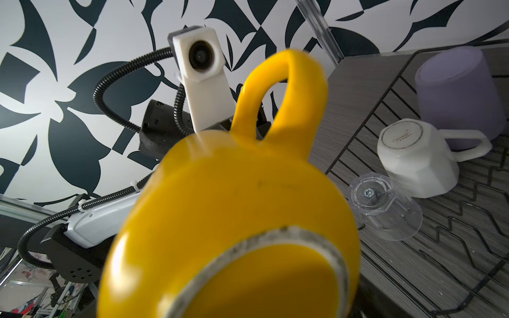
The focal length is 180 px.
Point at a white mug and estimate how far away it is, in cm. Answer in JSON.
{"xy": [419, 161], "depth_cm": 23.1}
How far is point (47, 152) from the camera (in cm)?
50.8
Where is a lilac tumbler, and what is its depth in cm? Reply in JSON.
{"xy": [442, 96], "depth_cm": 23.3}
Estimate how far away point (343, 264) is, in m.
0.054
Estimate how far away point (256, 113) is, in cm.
9.3
